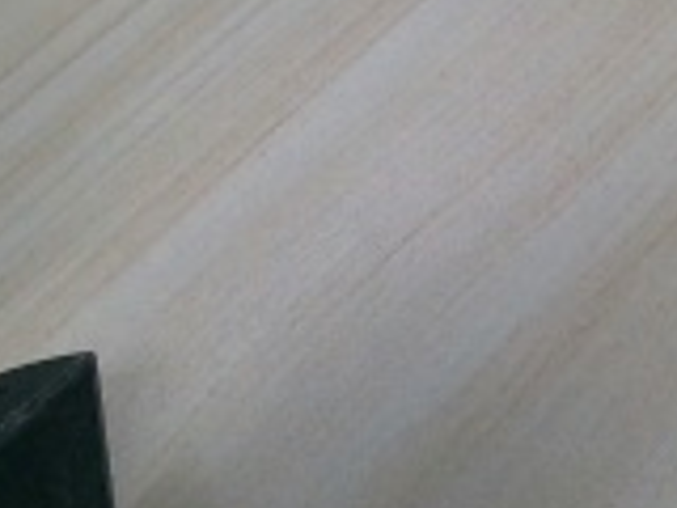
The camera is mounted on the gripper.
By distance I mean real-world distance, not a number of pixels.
<question>How far would I have to move to get from the spot at pixel <78, 74> to the spot at pixel <399, 2> in a straight line? A rough figure will do. Say it as you would aloud.</question>
<answer>Five centimetres.</answer>
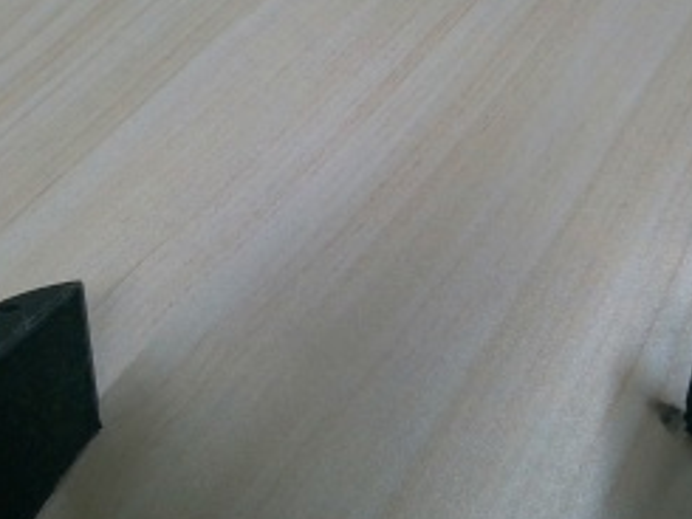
<question>How far would I have to move to get from the spot at pixel <569, 472> to the spot at pixel <456, 410> in a straight line? A rough figure will do. Say it as you would aloud.</question>
<answer>Two centimetres.</answer>
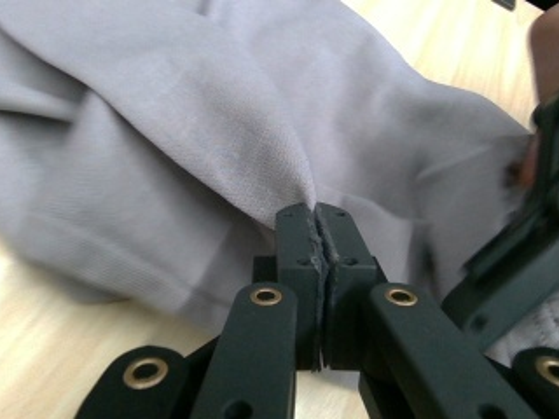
<question>How far would I have to move to get from the spot at pixel <318, 234> to the spot at pixel <467, 37> in a straight line? A rough figure will do. Say it as you would aloud.</question>
<answer>Twenty-seven centimetres.</answer>
